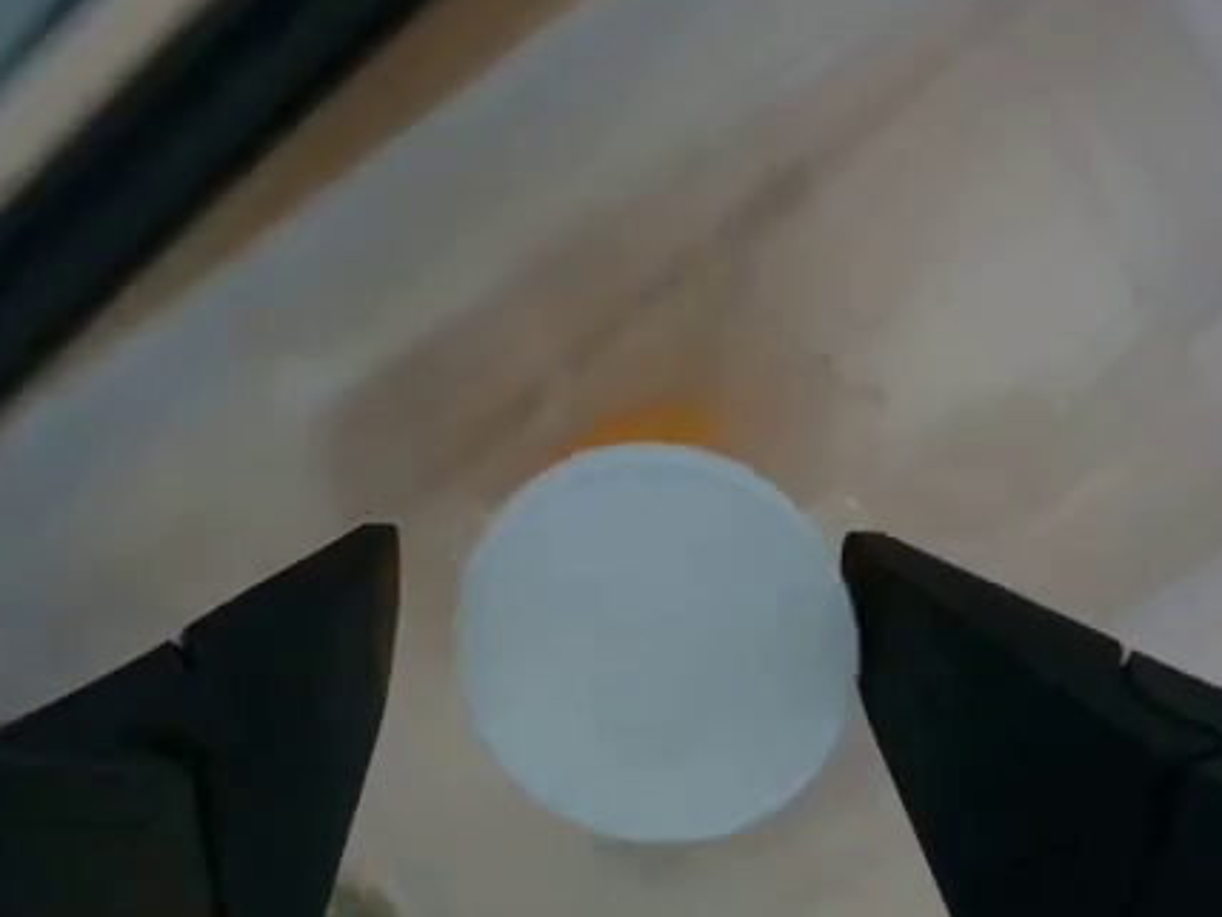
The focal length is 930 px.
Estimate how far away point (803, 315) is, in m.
0.163
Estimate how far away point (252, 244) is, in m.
0.168
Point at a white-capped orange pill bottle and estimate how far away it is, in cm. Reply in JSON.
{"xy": [655, 638], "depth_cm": 9.8}
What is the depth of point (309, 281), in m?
0.168
